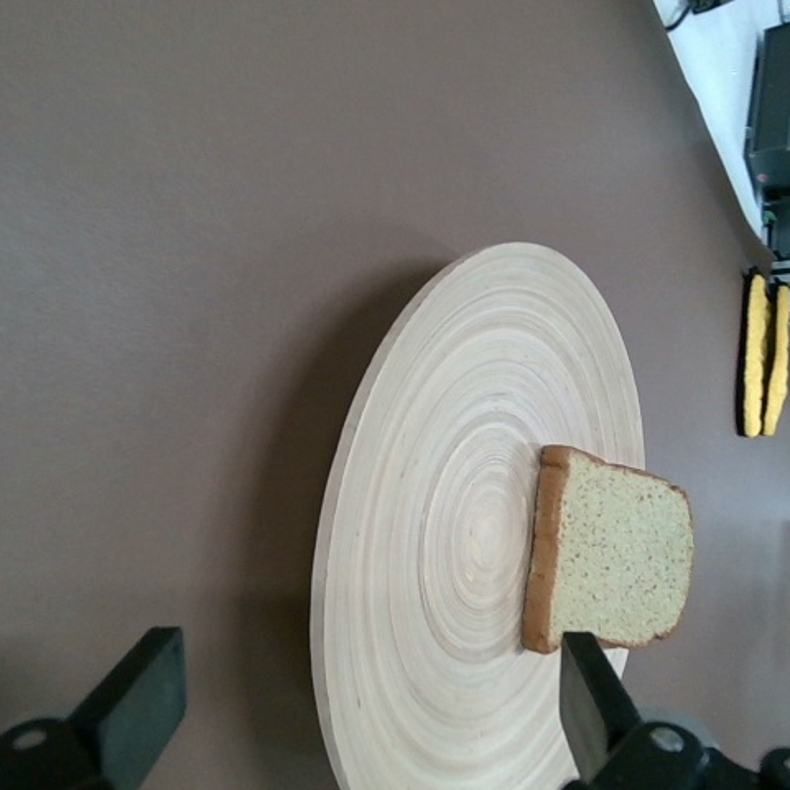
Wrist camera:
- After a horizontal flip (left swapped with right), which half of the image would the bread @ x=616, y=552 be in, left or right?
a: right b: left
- b: left
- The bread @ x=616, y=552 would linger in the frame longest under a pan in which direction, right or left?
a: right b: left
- a: right
